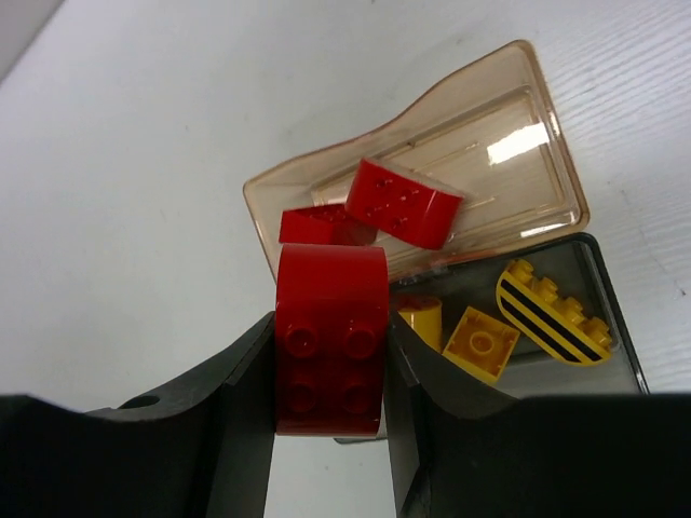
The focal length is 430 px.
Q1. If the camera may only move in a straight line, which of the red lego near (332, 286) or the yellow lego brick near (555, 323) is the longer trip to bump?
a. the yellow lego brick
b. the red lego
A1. a

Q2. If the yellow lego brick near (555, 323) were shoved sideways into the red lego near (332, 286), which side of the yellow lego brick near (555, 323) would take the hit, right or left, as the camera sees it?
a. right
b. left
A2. b

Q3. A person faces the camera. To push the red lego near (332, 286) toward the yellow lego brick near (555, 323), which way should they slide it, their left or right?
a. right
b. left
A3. b

